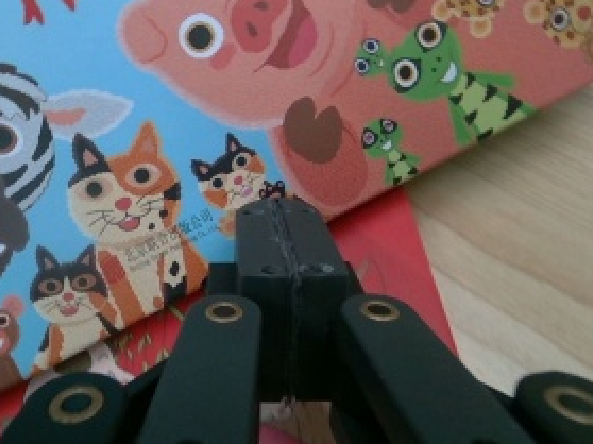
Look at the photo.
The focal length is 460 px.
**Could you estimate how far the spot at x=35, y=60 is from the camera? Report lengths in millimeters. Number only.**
89

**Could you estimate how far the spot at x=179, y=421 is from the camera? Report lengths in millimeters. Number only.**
49

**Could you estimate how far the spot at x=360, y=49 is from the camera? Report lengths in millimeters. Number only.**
111

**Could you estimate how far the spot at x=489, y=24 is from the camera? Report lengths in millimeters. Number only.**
120

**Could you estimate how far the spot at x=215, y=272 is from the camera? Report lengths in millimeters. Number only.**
85

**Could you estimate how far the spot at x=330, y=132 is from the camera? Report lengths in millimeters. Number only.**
112

